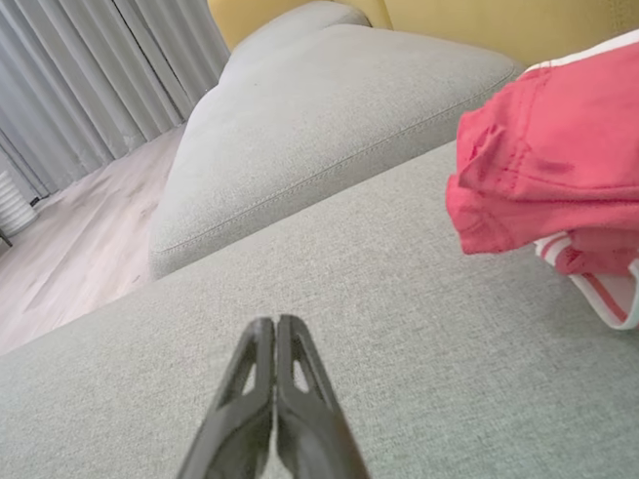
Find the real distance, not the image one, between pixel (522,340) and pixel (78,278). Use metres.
The distance from pixel (522,340) to pixel (78,278) is 1.833 metres.
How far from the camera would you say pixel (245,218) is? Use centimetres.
In this image, the depth of pixel (245,218) is roughly 59.6 centimetres.
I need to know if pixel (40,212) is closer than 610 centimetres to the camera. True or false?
true
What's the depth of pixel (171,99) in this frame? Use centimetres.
From the viewpoint of this photo, pixel (171,99) is 356.8 centimetres away.
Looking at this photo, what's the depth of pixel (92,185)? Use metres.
Pixel (92,185) has a depth from the camera of 3.213 metres.
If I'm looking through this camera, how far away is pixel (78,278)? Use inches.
In camera coordinates, pixel (78,278) has a depth of 68.2 inches.
